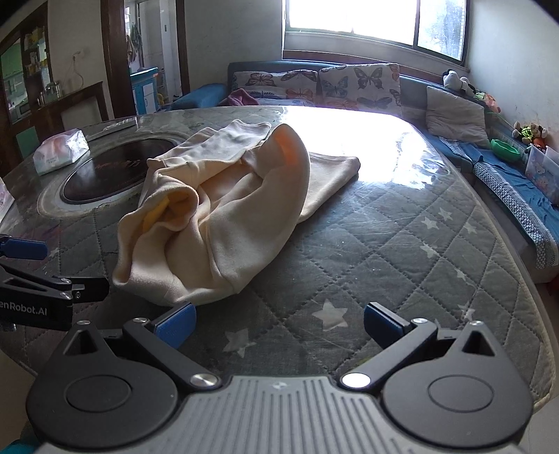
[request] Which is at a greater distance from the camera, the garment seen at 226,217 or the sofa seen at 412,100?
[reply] sofa
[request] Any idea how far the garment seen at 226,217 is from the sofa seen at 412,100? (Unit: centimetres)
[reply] 209.3
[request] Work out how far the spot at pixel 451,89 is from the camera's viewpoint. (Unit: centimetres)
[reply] 155.9
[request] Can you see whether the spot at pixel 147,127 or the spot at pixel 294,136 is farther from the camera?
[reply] spot at pixel 147,127
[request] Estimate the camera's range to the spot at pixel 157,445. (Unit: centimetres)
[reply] 3.5
